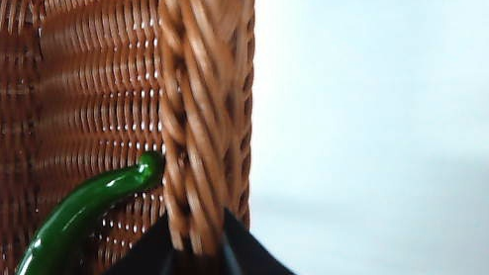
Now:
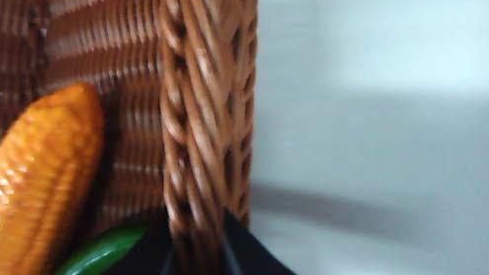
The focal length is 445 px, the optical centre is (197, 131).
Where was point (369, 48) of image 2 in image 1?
[396, 140]
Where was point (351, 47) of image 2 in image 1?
[385, 139]
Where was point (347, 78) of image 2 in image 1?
[381, 157]
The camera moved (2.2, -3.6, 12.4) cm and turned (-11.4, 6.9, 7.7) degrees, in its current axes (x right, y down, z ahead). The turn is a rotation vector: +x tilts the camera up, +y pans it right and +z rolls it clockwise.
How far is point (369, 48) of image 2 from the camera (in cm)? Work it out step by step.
Same point in image 1: (396, 140)
Lens distortion: small
Without the rotation = (396, 140) rotated by (11.4, -6.9, -7.7) degrees = (332, 30)
Shift in x = 332 − 369 = -37 px
Pixels from centre = 332 − 197 = 135 px
Depth = (focal length × move right − pixels from centre × move ahead) / shift = (445 × 2.2 − 135 × 12.4) / (-37) = (979 − 1674) / (-37) = -695 / (-37) = 18.8 cm
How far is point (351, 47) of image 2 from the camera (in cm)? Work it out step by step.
Same point in image 1: (385, 139)
Lens distortion: small
Without the rotation = (385, 139) rotated by (11.4, -6.9, -7.7) degrees = (321, 30)
Shift in x = 321 − 351 = -30 px
Pixels from centre = 321 − 197 = 124 px
Depth = (focal length × move right − pixels from centre × move ahead) / shift = (445 × 2.2 − 124 × 12.4) / (-30) = (979 − 1537.6) / (-30) = -558.6 / (-30) = 18.6 cm
